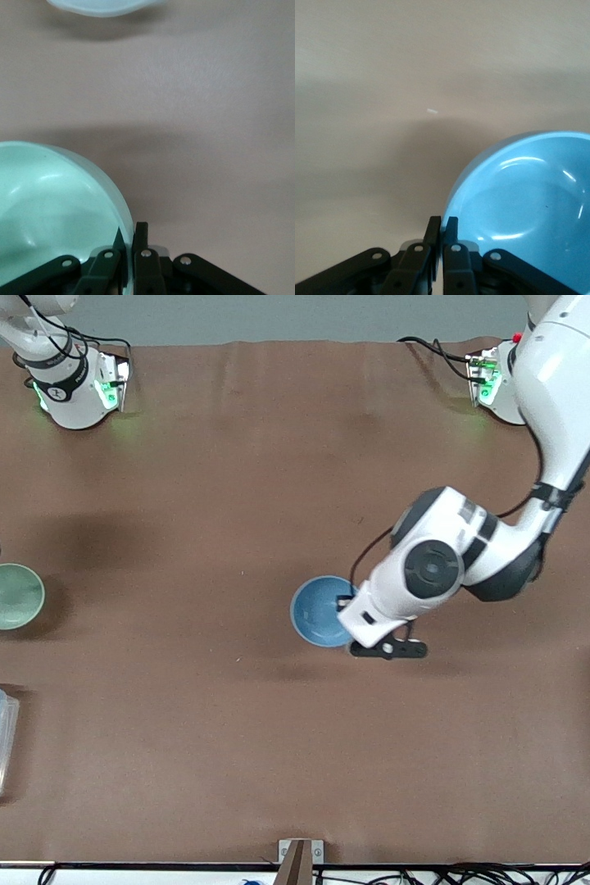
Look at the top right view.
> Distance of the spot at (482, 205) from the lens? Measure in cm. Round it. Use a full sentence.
Along the camera's viewing axis, the spot at (482, 205) is 19 cm out.
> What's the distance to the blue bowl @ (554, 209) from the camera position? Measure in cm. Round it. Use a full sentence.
From the viewpoint of this photo, the blue bowl @ (554, 209) is 19 cm away.
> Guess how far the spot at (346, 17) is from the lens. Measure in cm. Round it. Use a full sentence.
Seen from the camera, the spot at (346, 17) lies at a depth of 22 cm.
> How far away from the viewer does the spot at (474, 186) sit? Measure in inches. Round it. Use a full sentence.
The spot at (474, 186) sits 7 in from the camera.
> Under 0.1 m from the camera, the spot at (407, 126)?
No.
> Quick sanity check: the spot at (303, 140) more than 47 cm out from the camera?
No.
